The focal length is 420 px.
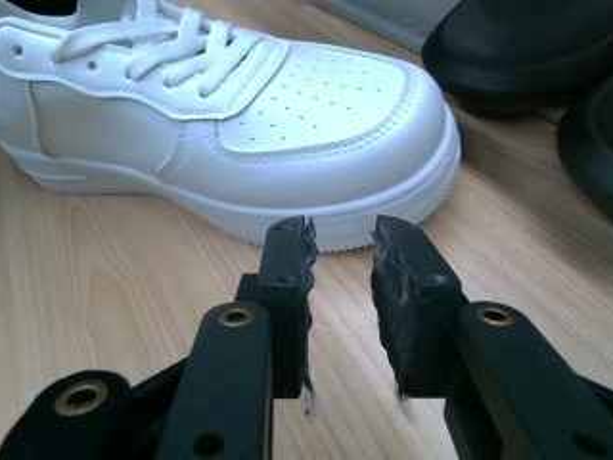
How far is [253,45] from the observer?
0.617 feet

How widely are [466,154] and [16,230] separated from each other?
0.882ft

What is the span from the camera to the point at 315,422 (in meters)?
0.15

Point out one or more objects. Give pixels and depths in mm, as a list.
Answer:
- black shoes (573, 58): 176 mm

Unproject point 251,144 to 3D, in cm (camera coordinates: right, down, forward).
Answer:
(-2.2, -3.5, 17.0)

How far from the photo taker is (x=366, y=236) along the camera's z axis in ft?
0.59

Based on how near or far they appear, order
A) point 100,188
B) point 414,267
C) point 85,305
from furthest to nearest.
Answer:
point 100,188, point 85,305, point 414,267

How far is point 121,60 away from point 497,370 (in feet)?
0.61

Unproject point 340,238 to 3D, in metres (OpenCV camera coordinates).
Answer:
(0.014, 0.004, 0.180)

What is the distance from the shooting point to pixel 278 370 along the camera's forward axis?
80mm

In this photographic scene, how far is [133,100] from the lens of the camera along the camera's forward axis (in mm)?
182

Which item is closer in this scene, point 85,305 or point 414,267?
point 414,267

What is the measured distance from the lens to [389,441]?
14.1cm

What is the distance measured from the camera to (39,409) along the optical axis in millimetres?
56

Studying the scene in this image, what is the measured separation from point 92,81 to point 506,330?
190 mm

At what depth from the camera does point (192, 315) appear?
190mm

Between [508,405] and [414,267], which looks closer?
[508,405]

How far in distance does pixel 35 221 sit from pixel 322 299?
198 millimetres
